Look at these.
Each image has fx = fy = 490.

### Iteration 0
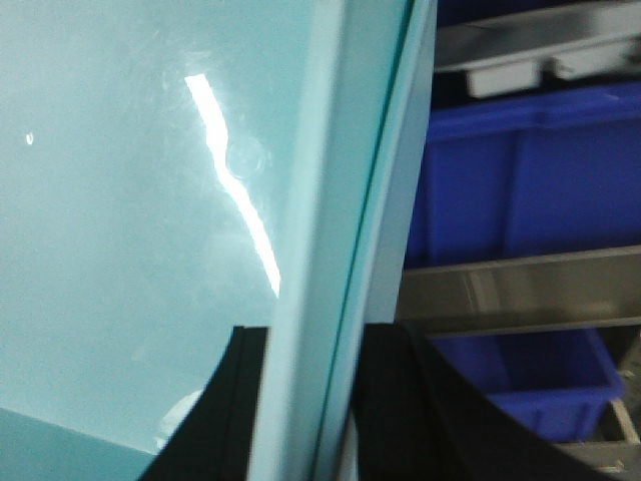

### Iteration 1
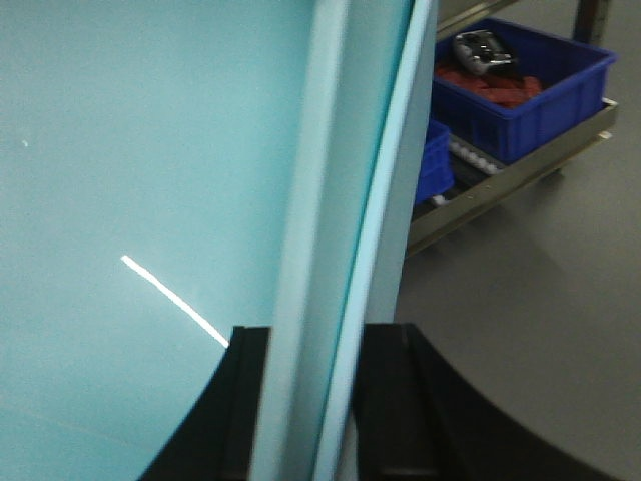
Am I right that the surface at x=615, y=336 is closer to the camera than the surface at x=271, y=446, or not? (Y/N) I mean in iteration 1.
N

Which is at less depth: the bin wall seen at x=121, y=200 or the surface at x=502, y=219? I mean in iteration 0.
Checking the bin wall seen at x=121, y=200 against the surface at x=502, y=219, the one with less depth is the bin wall seen at x=121, y=200.

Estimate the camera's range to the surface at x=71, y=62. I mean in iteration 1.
From where the picture was taken, the surface at x=71, y=62 is about 8.2 in away.

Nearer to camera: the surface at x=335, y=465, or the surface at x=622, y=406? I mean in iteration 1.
Checking the surface at x=335, y=465 against the surface at x=622, y=406, the one with less depth is the surface at x=335, y=465.

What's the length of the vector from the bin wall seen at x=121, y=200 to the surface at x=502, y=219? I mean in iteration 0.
Measured in 3D, the distance from the bin wall seen at x=121, y=200 to the surface at x=502, y=219 is 12.6 in.

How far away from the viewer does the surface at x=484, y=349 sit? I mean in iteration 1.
The estimated depth of the surface at x=484, y=349 from the camera is 45.3 in.

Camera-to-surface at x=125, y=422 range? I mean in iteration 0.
The distance between the lens and the surface at x=125, y=422 is 8.9 in.

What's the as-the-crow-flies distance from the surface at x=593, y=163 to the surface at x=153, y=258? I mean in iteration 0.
A straight line from the surface at x=593, y=163 to the surface at x=153, y=258 would be 13.1 in long.

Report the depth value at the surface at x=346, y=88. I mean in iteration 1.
The range from the camera to the surface at x=346, y=88 is 4.0 in.

